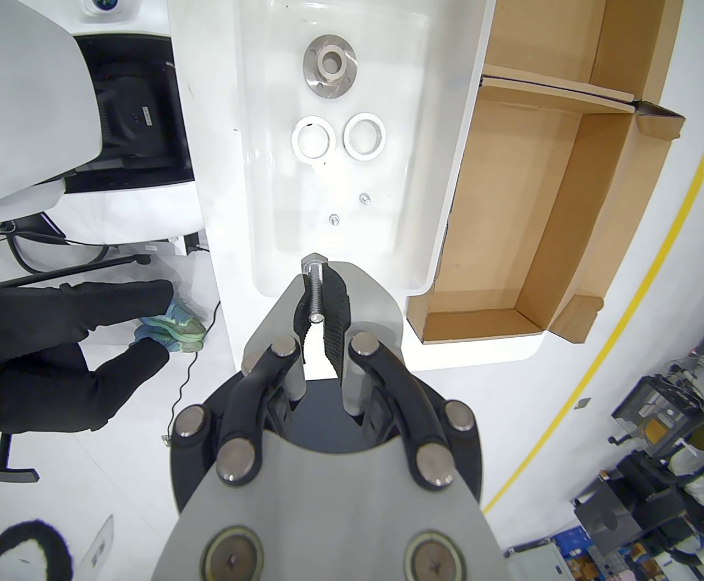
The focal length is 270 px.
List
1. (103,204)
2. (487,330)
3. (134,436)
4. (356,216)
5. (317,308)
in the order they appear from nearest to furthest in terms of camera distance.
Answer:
(317,308)
(356,216)
(487,330)
(103,204)
(134,436)

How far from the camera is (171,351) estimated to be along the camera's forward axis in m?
1.18

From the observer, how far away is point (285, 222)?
0.34 metres

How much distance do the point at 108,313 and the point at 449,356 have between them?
0.92 metres

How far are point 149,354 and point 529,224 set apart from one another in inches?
50.33

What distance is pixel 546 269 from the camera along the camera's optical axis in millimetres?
390

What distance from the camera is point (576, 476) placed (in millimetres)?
2699

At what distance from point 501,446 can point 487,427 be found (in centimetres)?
39.8

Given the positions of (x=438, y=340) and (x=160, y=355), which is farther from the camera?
(x=160, y=355)

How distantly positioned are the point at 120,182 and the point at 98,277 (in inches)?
23.57

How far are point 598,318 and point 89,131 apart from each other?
229.4 centimetres

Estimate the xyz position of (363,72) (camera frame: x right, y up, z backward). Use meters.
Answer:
(0.029, 0.228, -0.272)

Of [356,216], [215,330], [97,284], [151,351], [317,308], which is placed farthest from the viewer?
[215,330]

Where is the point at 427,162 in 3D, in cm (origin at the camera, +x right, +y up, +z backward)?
(10.7, 14.4, -30.4)

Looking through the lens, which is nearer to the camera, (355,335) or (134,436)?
(355,335)

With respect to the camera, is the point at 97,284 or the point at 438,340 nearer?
the point at 438,340

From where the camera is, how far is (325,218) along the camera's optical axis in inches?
13.61

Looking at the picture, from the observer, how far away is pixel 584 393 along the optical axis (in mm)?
1875

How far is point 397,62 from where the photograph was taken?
0.886 feet

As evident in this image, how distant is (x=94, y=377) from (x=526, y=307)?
1.15 m

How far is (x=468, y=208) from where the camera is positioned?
1.180 feet

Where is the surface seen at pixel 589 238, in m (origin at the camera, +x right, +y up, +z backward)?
(0.342, 0.062, -0.327)

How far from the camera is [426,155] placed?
0.31m
